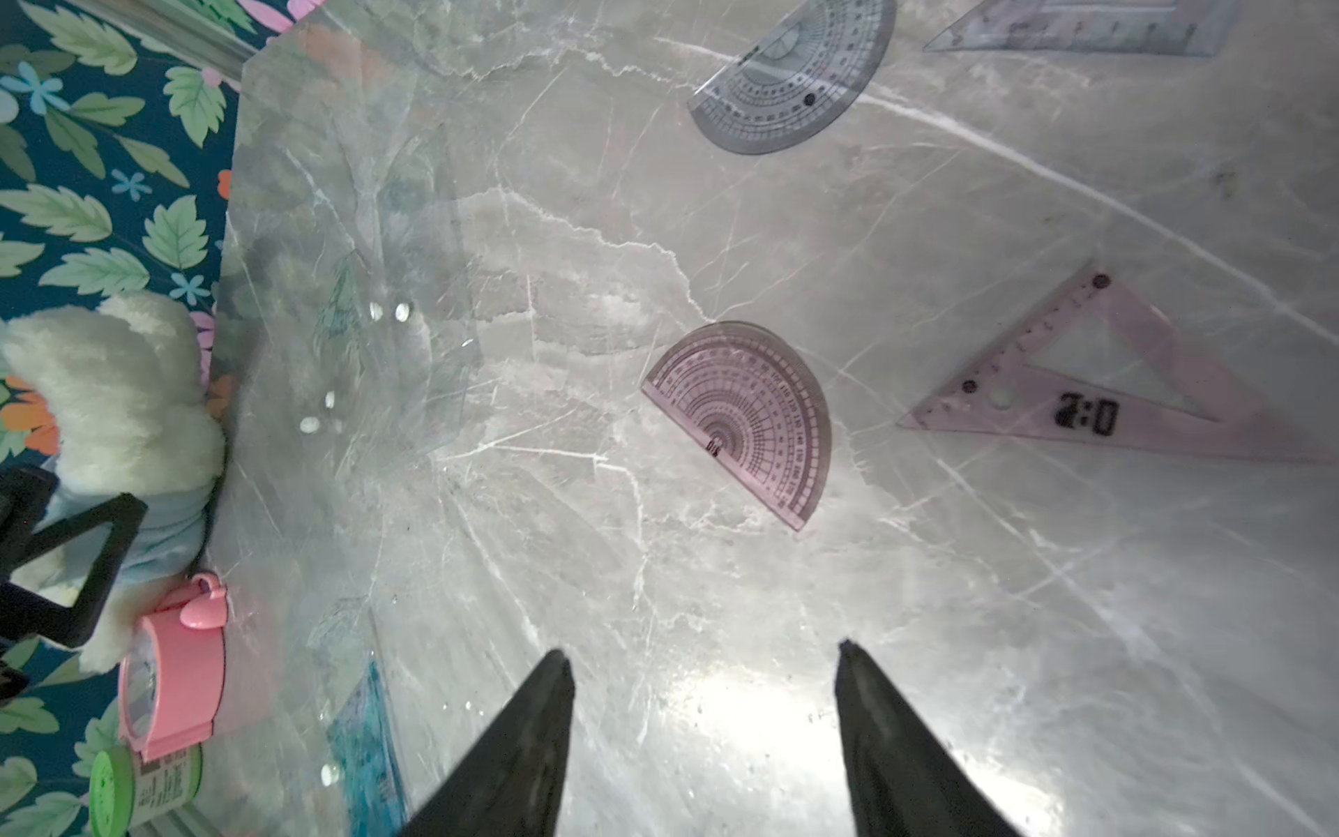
Operator: Would the half-round protractor at 732,381 go between two walls 11 cm apart? Return a boolean.
Robot: true
Operator: When you look at this picture and think about how far things are from the camera, which would you say is nearer, the pink clock or the half-round protractor at 732,381?
Robot: the half-round protractor
Operator: What's the as-the-crow-flies distance from the half-round protractor at 732,381 to the pink clock at 174,664 (centimeters)?
Robot: 55.0 cm
Operator: Measure longest side of the half-round protractor at 732,381. In centimeters, please.
Robot: 8.7 cm
